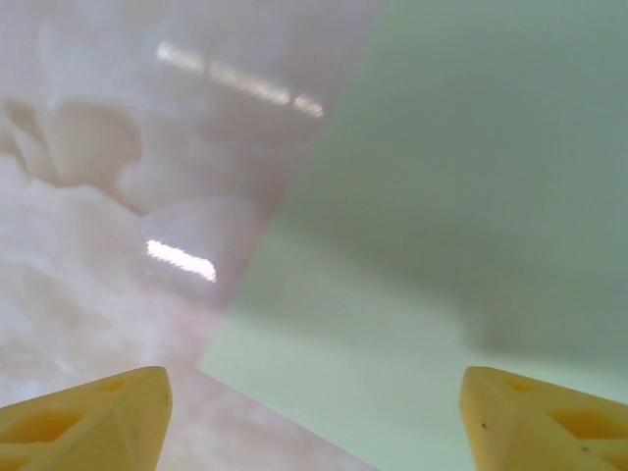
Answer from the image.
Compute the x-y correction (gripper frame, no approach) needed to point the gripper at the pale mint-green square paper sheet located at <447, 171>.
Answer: The alignment correction needed for the pale mint-green square paper sheet located at <447, 171> in the gripper's own frame is 3.1 cm right and 4.8 cm up.
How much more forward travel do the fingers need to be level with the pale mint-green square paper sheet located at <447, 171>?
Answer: The fingertips would come level with the pale mint-green square paper sheet located at <447, 171> after a forward move of 2.0 cm.
